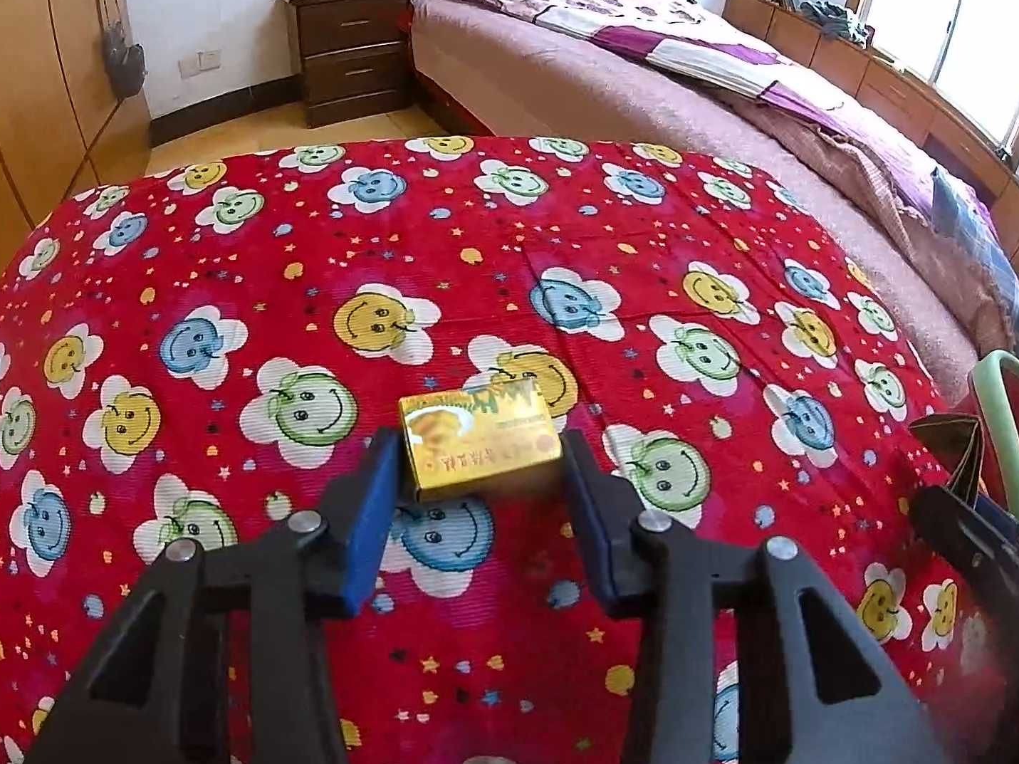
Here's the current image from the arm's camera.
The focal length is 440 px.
Q1. Give me a length estimate for the small gold box seen at (x=479, y=443). (Unit: inches)
A1. About 1.5 inches

Q2. Camera distance of the small gold box seen at (x=479, y=443) (inches)?
A2. About 4.3 inches

Q3. What's the depth of the red smiley cloth seen at (x=349, y=253) in this frame (inches)?
A3. About 6.9 inches

